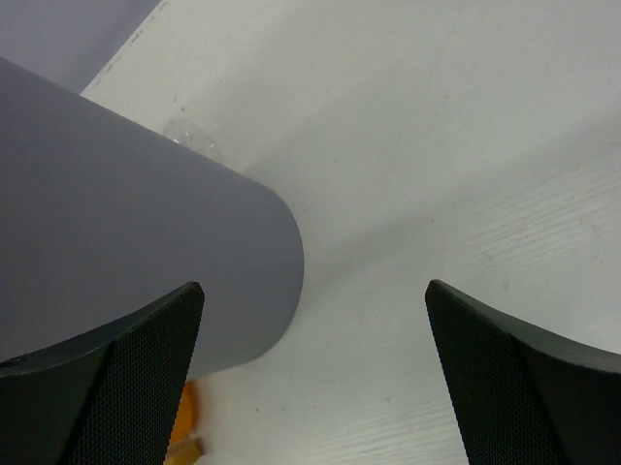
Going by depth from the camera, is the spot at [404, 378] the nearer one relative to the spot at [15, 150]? no
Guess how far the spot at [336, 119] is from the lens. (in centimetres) Around 35.1 centimetres.
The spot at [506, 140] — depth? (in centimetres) 26.7 centimetres from the camera.
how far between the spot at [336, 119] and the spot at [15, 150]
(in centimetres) Straight line: 25.4 centimetres.
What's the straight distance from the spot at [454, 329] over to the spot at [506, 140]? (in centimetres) Estimated: 19.8 centimetres.
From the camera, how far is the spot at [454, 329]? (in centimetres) About 12.0 centimetres.
